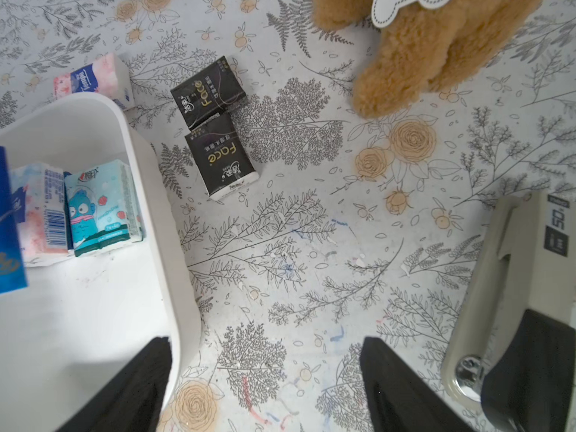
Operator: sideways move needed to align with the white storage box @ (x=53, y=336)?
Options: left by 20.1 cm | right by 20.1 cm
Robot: left by 20.1 cm
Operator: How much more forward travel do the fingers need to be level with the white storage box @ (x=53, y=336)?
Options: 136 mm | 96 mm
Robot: 96 mm
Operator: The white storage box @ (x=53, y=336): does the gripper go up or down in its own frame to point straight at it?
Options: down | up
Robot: down
